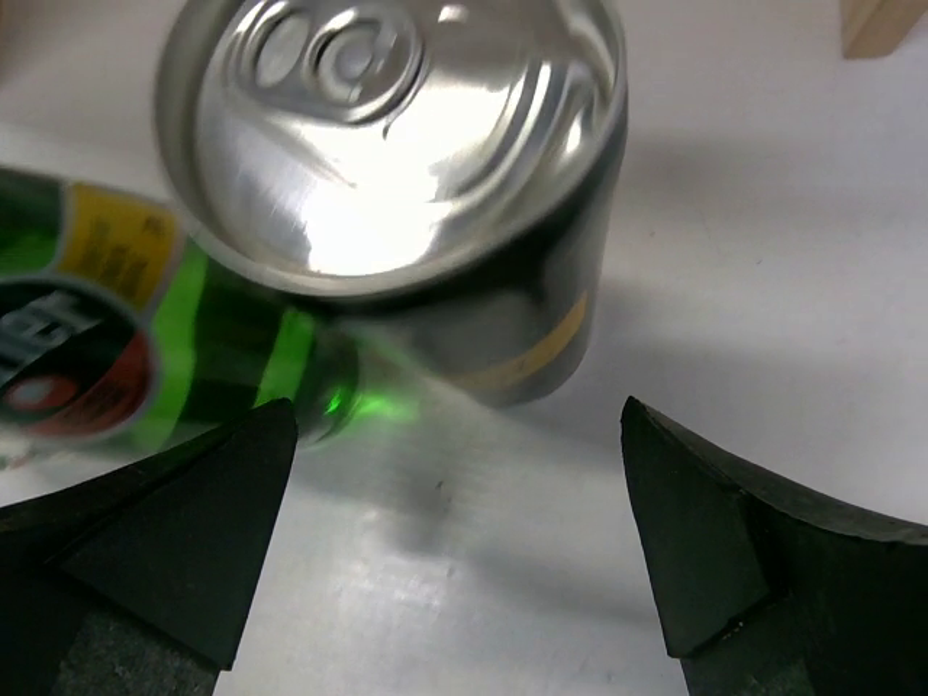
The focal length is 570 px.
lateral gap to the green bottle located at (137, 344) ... Left: 5.9 centimetres.
